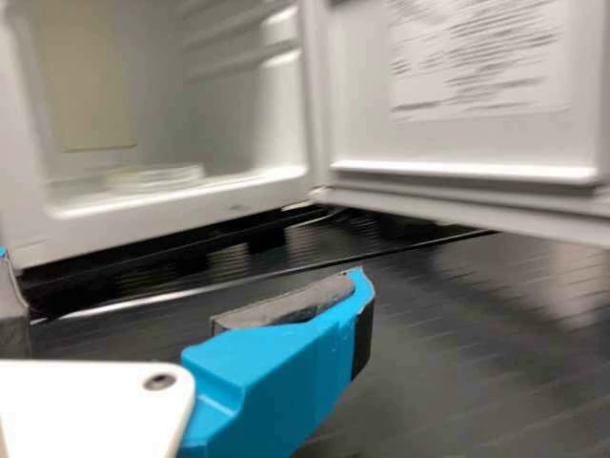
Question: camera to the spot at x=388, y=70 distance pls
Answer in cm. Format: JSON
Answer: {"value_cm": 38.7}

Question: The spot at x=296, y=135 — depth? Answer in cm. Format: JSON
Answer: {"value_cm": 51.2}

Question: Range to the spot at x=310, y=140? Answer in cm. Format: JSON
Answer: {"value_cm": 50.9}

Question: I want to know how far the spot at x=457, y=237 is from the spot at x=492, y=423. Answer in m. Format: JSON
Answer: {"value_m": 0.287}

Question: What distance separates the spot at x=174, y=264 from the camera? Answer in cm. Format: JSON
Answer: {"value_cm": 43.0}

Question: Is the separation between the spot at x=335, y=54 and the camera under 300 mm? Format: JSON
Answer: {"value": false}

